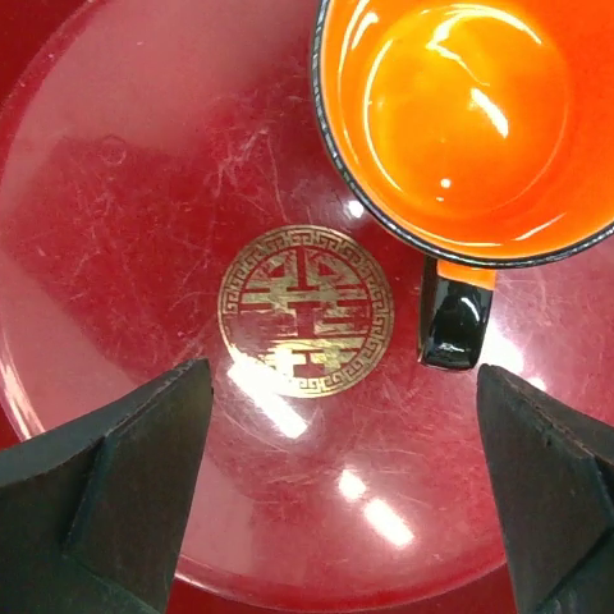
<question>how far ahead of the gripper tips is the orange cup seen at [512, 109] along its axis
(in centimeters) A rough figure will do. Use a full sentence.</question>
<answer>The gripper's remaining advance to be level with the orange cup seen at [512, 109] is 4 cm.</answer>
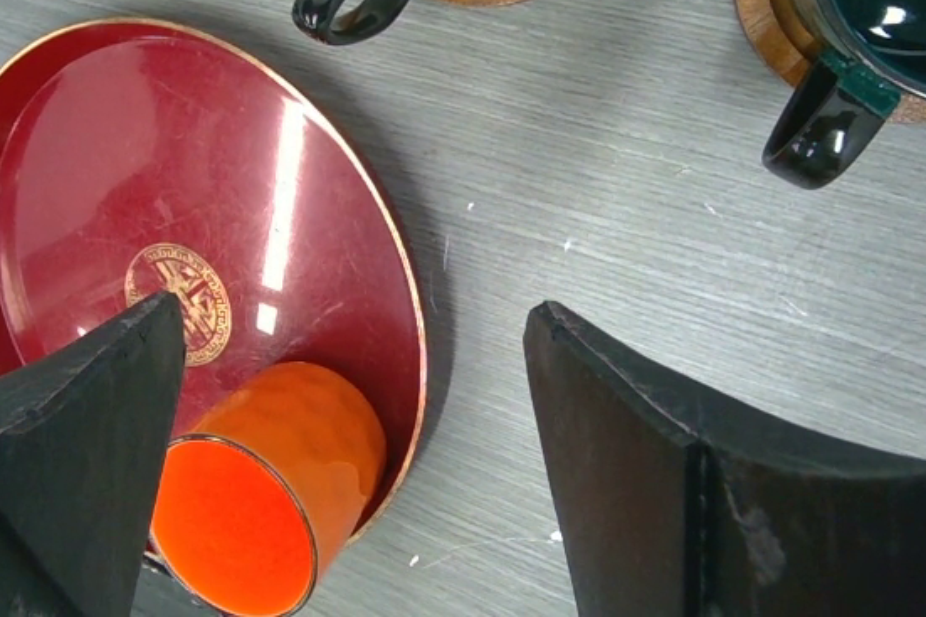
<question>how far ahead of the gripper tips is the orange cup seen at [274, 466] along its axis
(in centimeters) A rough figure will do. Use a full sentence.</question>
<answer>The gripper's remaining advance to be level with the orange cup seen at [274, 466] is 3 cm.</answer>
